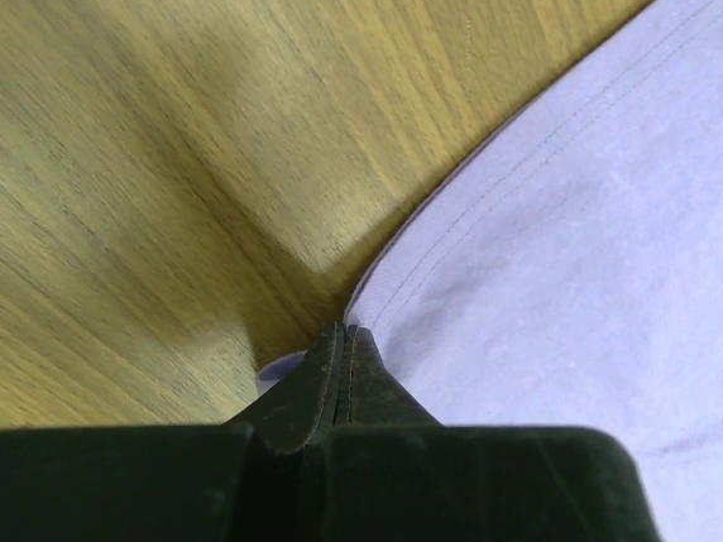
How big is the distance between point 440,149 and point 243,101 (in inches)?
2.39

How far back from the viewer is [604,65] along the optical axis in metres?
0.161

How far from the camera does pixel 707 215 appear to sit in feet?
0.650

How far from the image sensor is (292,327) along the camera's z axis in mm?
160

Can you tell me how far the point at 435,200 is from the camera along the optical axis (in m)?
0.158

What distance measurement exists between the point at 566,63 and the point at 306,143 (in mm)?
88

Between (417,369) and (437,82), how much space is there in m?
0.096

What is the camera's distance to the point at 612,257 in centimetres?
18.9

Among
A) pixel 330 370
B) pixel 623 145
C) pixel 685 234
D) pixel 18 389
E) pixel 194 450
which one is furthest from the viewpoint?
pixel 685 234

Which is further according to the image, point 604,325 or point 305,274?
point 604,325

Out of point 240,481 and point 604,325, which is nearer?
point 240,481

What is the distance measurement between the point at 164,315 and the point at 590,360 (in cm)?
16.7

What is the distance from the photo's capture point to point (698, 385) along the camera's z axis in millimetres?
235

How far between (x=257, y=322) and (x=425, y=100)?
0.279 ft

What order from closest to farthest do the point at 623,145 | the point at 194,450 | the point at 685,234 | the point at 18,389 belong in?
1. the point at 194,450
2. the point at 18,389
3. the point at 623,145
4. the point at 685,234

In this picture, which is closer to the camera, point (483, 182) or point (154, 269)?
point (154, 269)

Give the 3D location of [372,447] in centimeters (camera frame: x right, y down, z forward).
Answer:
(0.1, 1.2, 3.3)

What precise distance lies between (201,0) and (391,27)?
5.0cm

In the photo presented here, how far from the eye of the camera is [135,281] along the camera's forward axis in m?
0.140

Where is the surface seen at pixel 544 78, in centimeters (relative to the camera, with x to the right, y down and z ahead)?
(5.8, -6.1, 15.7)

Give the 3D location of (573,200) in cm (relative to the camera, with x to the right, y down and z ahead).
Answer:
(7.5, -2.5, 17.5)

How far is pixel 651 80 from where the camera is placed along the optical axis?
0.168 meters

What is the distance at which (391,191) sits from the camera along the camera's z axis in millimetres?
154
